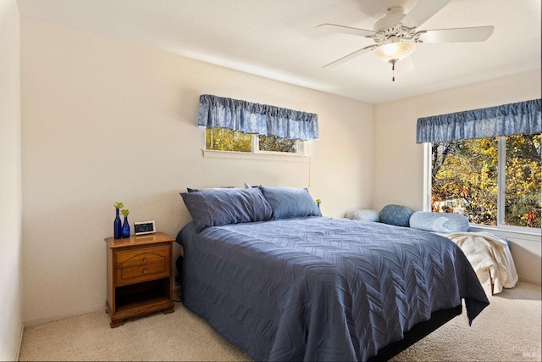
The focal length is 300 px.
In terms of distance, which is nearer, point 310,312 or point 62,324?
point 310,312

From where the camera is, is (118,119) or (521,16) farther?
(118,119)

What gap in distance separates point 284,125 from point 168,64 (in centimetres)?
138

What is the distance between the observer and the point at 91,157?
2.39m

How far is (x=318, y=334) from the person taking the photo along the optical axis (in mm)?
1342

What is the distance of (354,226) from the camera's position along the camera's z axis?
2.41m

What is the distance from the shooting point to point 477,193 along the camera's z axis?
170cm

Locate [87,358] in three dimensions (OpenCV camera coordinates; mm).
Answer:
(-1056, 1020, 1738)

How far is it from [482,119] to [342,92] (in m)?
1.61

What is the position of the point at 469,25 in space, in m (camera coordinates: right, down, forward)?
(1.43, -1.11, 2.17)

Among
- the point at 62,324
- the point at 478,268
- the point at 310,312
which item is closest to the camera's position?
the point at 310,312

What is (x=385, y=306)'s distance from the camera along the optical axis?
60.8 inches

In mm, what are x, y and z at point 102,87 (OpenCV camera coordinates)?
(-1366, -757, 2451)

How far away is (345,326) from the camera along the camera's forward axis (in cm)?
132

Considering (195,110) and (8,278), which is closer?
(8,278)

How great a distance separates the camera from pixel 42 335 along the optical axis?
6.59 ft

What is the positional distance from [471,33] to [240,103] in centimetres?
200

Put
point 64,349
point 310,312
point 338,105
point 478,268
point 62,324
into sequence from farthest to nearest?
point 338,105, point 478,268, point 62,324, point 64,349, point 310,312

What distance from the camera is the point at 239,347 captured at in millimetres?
1782

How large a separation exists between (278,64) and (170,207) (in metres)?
1.73

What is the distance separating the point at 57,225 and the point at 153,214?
70 cm

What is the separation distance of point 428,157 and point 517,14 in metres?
2.22

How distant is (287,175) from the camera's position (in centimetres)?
361
